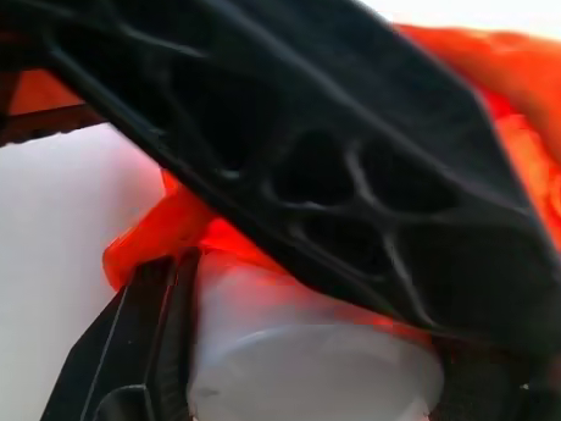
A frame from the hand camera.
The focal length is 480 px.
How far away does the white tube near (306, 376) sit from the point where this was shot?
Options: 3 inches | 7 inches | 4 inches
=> 3 inches
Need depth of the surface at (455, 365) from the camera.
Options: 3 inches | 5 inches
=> 3 inches
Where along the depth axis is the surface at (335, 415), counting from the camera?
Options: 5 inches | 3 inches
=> 3 inches
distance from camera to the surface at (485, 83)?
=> 3 inches
